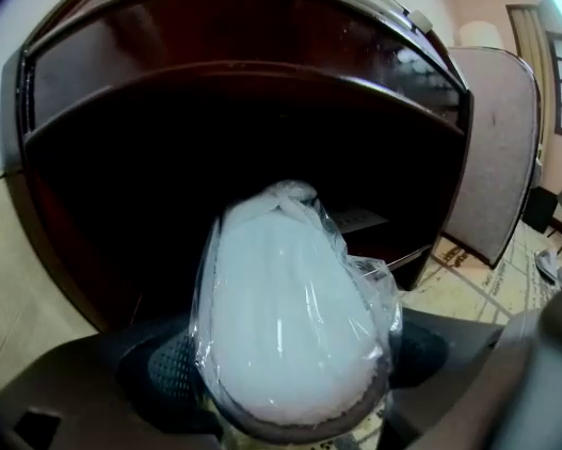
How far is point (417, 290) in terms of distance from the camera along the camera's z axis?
0.860 ft

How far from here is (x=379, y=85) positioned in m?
0.08

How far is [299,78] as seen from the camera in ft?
0.23

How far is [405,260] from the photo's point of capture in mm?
203

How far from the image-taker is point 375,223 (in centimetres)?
28.5

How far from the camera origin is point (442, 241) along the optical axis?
39.9cm

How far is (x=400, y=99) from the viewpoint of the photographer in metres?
0.09

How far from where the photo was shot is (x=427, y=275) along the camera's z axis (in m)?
0.29
